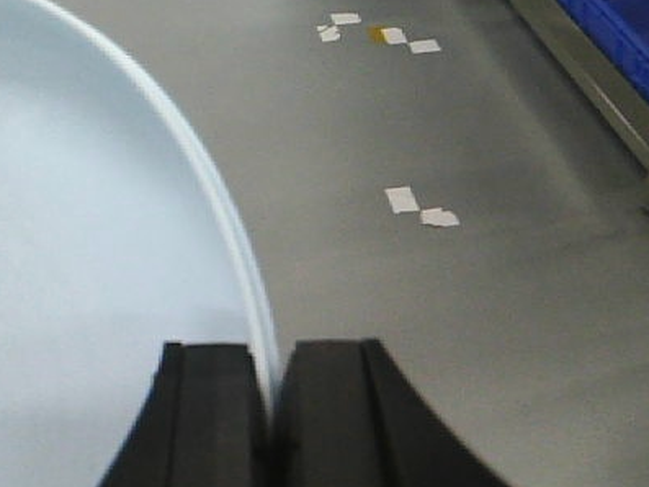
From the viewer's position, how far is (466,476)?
8.6 centimetres

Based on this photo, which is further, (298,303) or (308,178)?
(308,178)

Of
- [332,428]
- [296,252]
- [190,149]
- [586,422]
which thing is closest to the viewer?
[332,428]

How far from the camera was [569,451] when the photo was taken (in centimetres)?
123.8

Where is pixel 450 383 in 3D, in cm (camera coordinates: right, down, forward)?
(19.4, 21.6, 130.0)

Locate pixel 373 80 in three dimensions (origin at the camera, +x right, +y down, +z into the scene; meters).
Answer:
(0.112, -0.370, 1.822)

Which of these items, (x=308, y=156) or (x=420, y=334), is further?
(x=308, y=156)

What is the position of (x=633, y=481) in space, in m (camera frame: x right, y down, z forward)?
(0.432, 0.332, 1.211)

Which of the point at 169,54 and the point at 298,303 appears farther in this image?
the point at 169,54

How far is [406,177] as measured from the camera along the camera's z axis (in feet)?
5.286

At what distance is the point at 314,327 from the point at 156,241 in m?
1.207

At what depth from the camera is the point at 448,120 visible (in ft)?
5.704

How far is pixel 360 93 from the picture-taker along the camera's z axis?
5.865 ft

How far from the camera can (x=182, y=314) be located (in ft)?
0.522

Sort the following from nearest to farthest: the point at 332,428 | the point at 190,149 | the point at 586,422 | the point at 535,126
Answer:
the point at 332,428
the point at 190,149
the point at 586,422
the point at 535,126

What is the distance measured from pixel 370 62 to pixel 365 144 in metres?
0.297

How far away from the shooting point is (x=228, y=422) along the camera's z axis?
0.100 meters

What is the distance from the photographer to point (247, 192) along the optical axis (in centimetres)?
156.3

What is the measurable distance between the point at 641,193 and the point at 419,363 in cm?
61.6

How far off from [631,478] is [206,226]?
120.0cm

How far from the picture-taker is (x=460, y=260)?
146.9 centimetres

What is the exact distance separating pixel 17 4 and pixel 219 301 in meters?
0.074

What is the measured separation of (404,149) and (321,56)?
369mm
